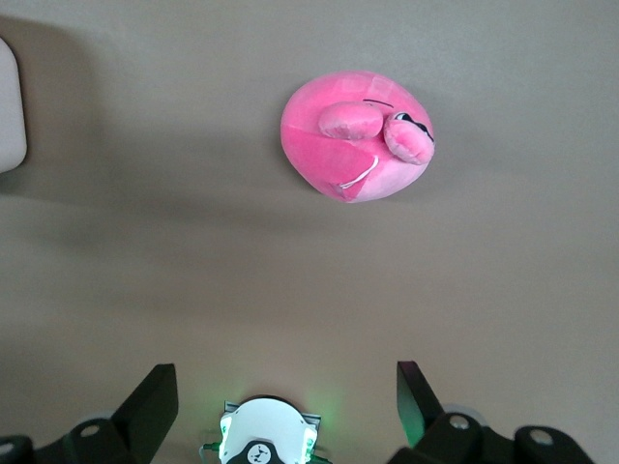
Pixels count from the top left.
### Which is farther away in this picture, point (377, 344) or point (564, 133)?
point (377, 344)

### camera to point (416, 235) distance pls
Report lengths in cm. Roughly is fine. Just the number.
57

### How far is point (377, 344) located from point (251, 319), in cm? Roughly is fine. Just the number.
22

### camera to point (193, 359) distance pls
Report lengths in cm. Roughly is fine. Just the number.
69

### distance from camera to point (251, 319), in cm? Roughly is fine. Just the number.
65

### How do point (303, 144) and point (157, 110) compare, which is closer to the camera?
point (303, 144)

